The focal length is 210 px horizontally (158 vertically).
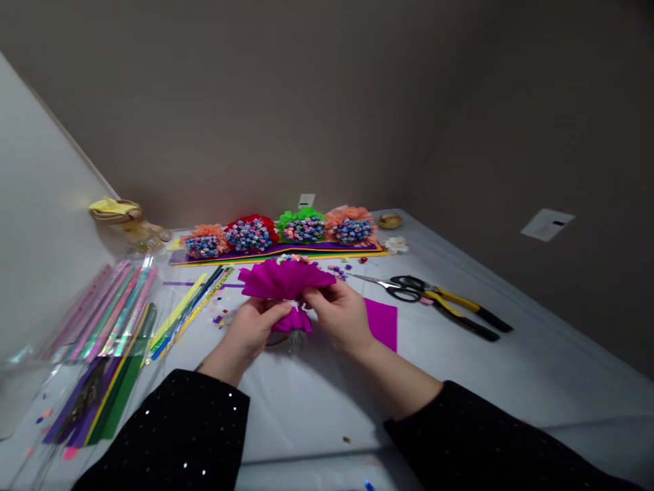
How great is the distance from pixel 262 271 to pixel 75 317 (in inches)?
15.57

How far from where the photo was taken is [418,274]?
1.645ft

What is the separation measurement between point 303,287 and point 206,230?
310 millimetres

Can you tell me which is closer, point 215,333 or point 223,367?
point 223,367

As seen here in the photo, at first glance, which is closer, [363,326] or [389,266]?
[363,326]

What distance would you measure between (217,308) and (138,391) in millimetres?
180

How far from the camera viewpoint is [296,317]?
28.7 centimetres

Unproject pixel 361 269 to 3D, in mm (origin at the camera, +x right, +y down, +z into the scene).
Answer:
(69, 68, 499)

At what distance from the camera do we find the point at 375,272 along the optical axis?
49.5 cm

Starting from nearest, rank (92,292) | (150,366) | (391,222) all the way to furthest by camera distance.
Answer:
(150,366) → (92,292) → (391,222)

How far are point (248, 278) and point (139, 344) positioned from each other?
260 mm

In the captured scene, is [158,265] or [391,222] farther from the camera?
[391,222]

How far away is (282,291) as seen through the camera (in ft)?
0.886

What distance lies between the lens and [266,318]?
26.9 cm

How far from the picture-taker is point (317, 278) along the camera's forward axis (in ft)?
0.894

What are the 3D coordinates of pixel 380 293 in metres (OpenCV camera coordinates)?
(0.094, 0.119, 0.447)

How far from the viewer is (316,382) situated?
0.985 ft

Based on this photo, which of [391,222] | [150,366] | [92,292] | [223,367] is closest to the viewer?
[223,367]

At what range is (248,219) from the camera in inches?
18.25

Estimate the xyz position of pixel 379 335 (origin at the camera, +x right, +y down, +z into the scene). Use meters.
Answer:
(0.078, 0.190, 0.377)

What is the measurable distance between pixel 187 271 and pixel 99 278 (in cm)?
19.0

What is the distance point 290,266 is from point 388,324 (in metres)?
0.236

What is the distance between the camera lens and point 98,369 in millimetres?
238
